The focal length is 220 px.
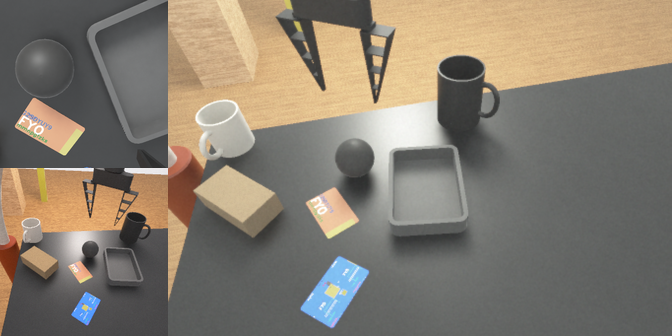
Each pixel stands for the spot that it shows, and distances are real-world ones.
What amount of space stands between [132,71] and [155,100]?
52 mm

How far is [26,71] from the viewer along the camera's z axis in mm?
218

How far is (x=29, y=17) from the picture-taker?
26.3 cm

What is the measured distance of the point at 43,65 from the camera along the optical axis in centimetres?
21.5

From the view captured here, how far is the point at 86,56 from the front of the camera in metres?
0.28

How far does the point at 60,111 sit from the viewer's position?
30.1cm

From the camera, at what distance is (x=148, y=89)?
296 mm

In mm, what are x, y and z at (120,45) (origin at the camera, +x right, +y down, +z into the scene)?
(45, -47, 277)

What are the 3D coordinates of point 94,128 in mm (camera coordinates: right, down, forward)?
(15, 62, 311)

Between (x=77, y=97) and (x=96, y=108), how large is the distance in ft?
0.10

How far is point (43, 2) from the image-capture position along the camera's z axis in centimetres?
25.9

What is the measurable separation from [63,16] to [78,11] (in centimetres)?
1.9

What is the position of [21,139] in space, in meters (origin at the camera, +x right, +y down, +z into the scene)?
(-0.090, 0.080, 0.310)

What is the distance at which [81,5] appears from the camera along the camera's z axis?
0.862 ft

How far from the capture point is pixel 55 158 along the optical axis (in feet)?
1.06
